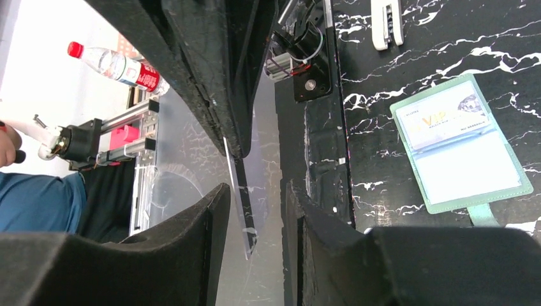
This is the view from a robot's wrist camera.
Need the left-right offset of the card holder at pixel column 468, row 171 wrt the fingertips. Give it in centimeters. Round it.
right: 24
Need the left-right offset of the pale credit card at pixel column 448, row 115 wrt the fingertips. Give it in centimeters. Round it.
right: 23
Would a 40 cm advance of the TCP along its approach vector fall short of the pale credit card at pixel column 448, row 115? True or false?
False.
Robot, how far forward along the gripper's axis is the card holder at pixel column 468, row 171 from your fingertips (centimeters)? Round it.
11
